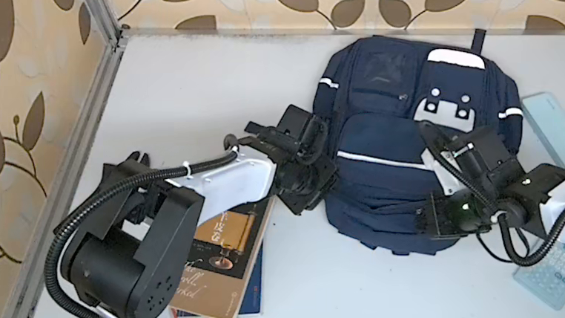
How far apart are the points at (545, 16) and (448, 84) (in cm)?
33.3
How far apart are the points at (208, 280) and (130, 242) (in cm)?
36.7
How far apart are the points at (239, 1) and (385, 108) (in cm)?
41.6
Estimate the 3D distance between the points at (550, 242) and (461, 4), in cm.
73.7
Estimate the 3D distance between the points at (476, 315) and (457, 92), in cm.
41.2
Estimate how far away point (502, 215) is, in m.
0.637
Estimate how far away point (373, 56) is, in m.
1.111
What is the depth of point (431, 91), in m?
1.047
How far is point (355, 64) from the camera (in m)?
1.105
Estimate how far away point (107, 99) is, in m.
1.131
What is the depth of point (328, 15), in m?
1.238
